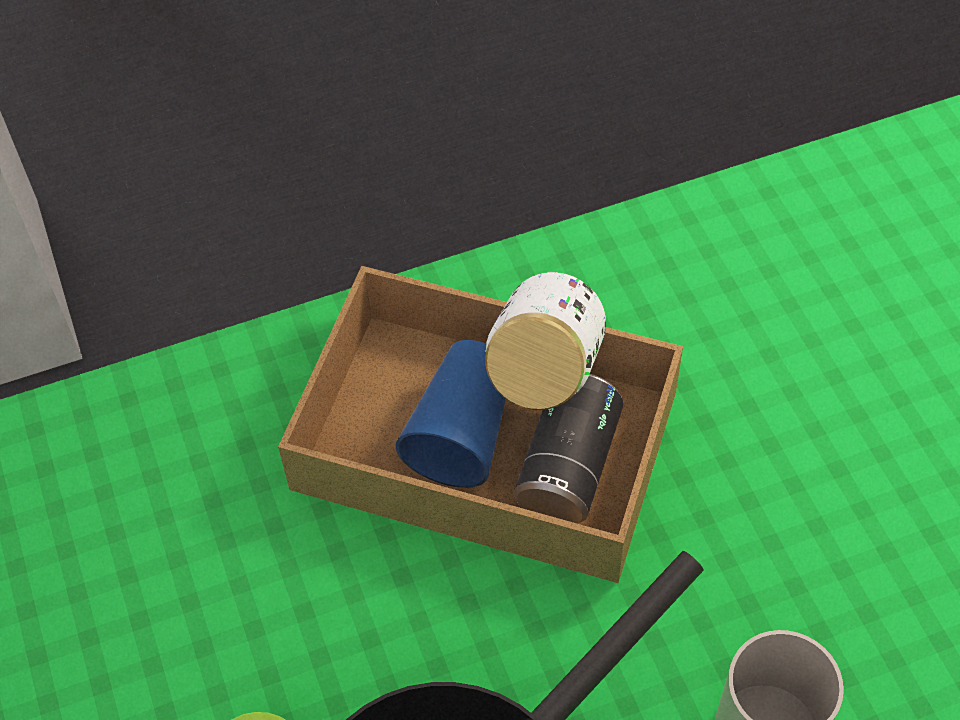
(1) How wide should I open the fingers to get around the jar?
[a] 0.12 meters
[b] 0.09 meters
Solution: [b]
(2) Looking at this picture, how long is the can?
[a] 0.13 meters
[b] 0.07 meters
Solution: [a]
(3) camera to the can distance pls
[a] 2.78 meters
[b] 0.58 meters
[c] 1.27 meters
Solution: [c]
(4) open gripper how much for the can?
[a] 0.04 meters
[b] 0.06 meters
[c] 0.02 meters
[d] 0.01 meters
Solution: [b]
